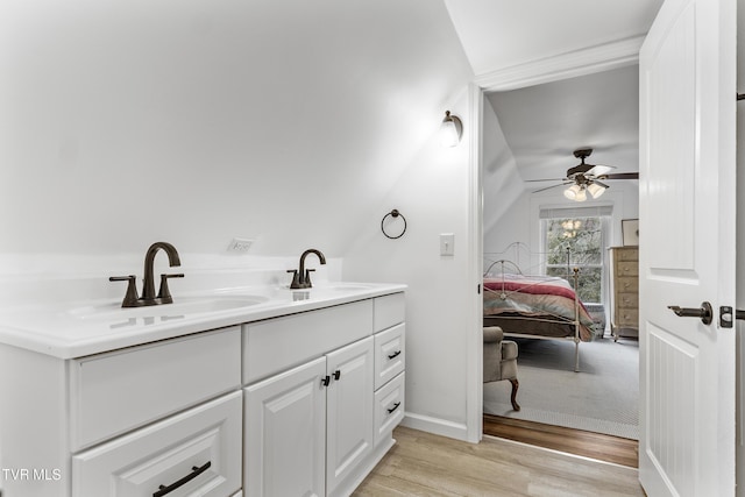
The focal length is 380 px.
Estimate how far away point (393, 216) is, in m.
2.322
